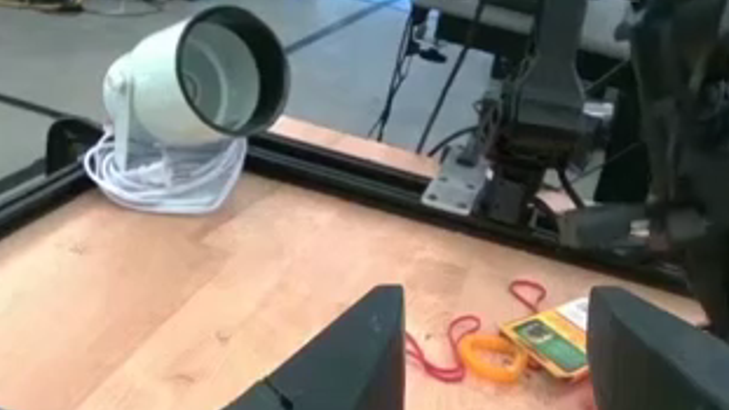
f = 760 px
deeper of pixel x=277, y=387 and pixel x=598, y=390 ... Pixel x=598, y=390.
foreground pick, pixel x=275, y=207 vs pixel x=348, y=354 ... Pixel x=348, y=354.
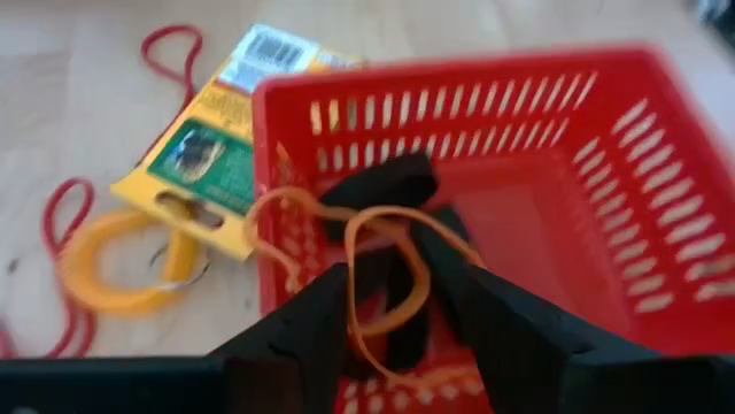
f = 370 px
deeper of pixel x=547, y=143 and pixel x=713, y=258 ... Pixel x=547, y=143.
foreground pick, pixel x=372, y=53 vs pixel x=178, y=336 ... Pixel x=178, y=336.
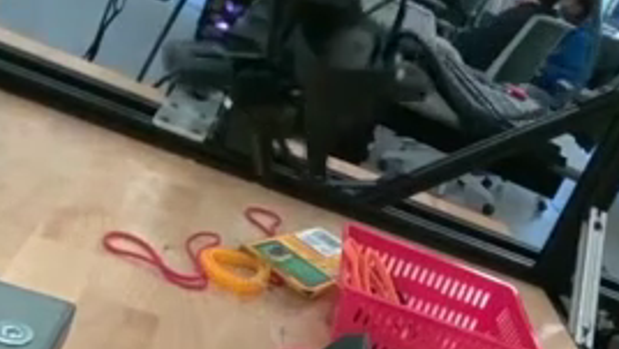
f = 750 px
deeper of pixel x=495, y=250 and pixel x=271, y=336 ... Pixel x=495, y=250.
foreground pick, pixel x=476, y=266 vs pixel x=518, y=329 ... Pixel x=518, y=329.
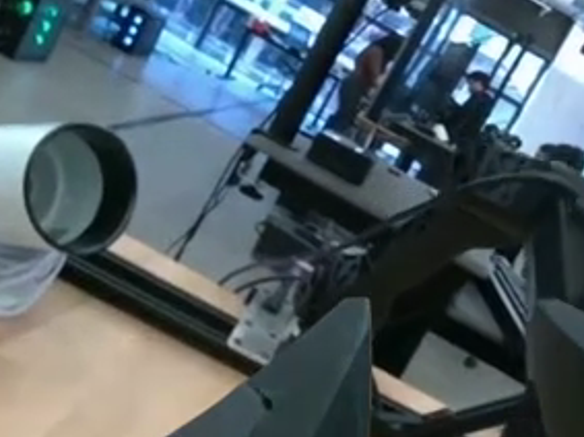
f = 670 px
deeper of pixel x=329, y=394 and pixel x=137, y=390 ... Pixel x=137, y=390.
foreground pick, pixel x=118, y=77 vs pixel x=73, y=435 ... Pixel x=73, y=435.
